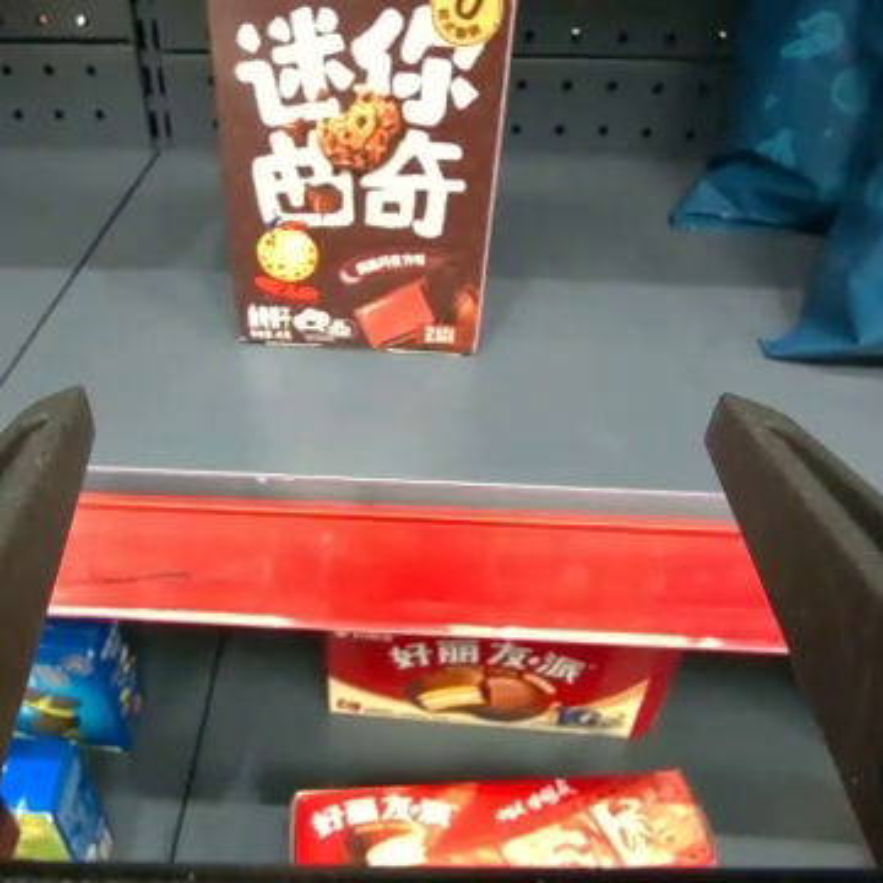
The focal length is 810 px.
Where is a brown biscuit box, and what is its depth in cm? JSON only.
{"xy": [361, 82], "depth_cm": 25.0}
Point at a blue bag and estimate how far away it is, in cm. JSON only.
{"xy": [776, 175], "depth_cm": 38.8}
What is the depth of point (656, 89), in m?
0.463
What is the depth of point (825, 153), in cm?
37.7
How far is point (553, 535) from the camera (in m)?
0.245
